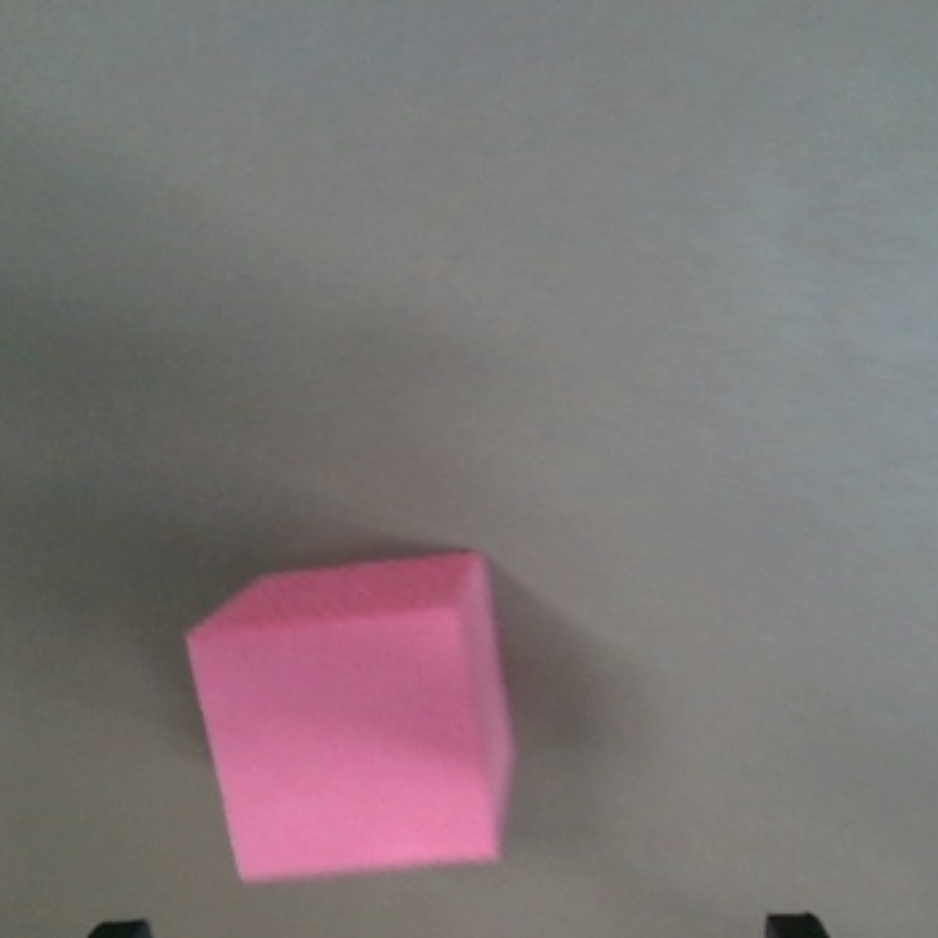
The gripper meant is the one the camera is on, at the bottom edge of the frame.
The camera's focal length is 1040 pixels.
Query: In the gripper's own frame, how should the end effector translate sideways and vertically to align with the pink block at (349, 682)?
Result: 1.1 inches to the left / 1.0 inches up
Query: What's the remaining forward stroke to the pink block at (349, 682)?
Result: 2.5 inches
